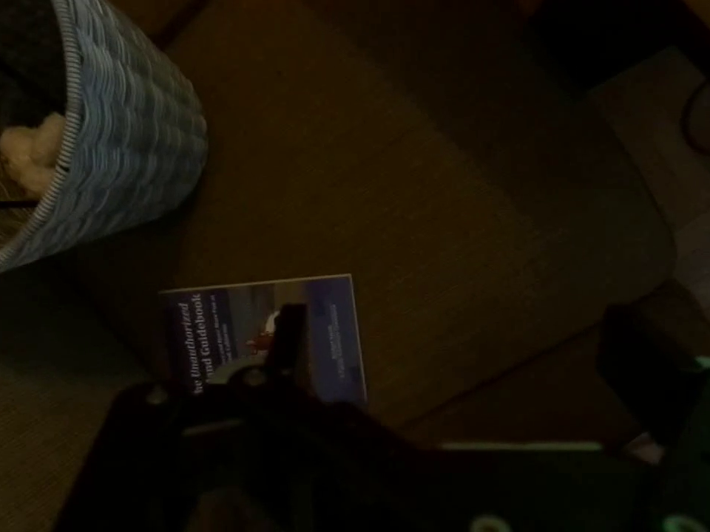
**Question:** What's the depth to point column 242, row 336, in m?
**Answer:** The camera is 0.633 m from point column 242, row 336.

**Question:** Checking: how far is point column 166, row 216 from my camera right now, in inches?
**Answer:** Depth: 24.8 in.

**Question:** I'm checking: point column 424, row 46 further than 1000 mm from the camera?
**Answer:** nope

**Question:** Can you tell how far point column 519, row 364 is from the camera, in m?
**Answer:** Roughly 0.616 m from the viewpoint.

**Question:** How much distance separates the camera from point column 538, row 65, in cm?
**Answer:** It's about 56.9 cm away.

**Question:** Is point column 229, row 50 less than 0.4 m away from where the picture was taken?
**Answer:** nope

